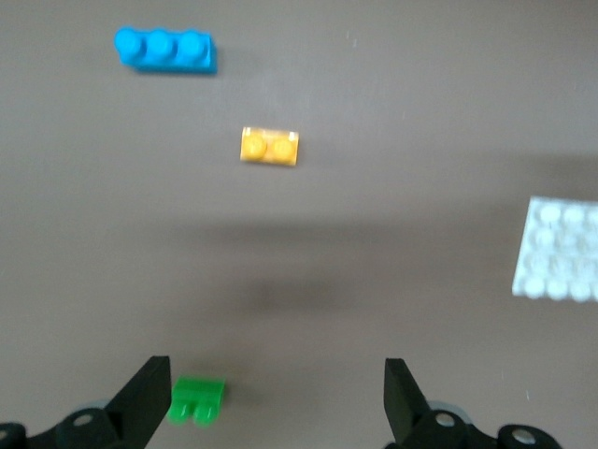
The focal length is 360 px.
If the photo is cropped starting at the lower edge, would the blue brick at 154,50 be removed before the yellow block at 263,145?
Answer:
no
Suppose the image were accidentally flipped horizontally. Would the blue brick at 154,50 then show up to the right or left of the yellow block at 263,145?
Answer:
right
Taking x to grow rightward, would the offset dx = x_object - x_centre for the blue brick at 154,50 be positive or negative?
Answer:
negative
